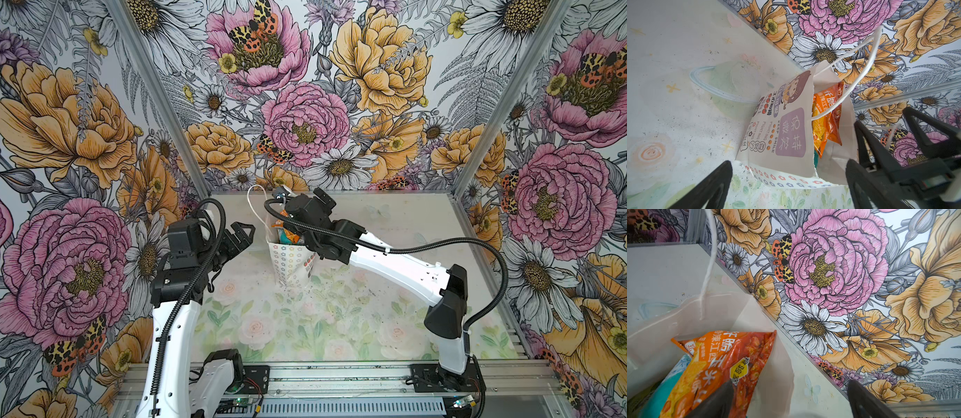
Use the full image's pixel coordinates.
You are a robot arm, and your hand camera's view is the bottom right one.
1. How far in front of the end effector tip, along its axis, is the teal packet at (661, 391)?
Around 0.024 meters
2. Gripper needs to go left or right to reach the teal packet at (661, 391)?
Left
